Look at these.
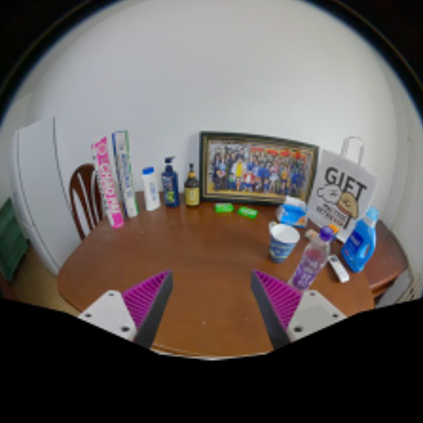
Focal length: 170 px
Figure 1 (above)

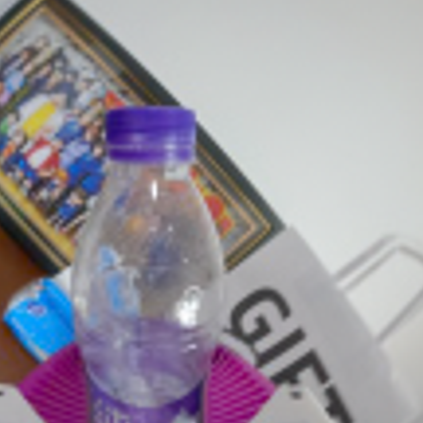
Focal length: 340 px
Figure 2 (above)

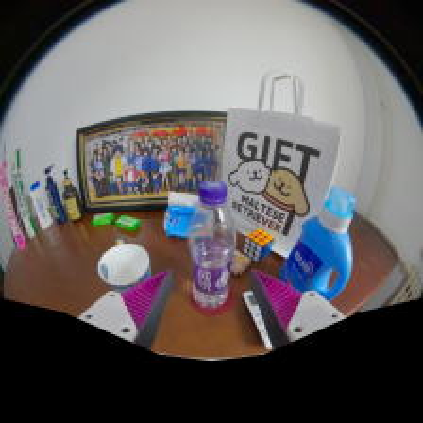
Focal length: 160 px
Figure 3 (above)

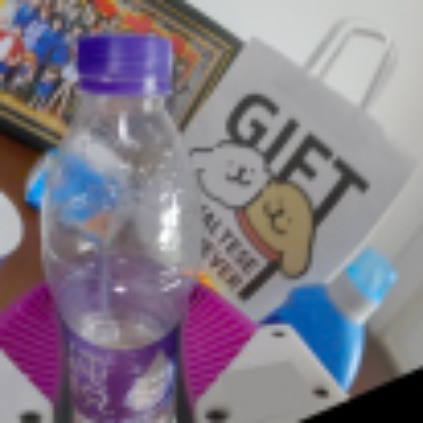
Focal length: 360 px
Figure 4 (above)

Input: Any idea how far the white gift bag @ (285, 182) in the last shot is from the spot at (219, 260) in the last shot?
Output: 0.14 metres
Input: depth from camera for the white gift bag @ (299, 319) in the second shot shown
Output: 0.38 metres
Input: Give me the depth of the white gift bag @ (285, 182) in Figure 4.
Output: 0.46 metres
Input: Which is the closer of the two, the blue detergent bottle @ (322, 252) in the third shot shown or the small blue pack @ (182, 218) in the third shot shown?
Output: The blue detergent bottle
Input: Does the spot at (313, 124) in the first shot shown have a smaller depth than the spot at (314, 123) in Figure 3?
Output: No
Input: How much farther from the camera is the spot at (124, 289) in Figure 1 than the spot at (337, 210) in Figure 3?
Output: 0.21 metres
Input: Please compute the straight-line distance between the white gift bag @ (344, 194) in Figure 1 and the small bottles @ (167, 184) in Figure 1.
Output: 0.78 metres
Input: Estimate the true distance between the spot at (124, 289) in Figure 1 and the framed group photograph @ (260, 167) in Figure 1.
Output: 0.76 metres
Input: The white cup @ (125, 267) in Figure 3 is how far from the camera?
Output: 0.27 metres
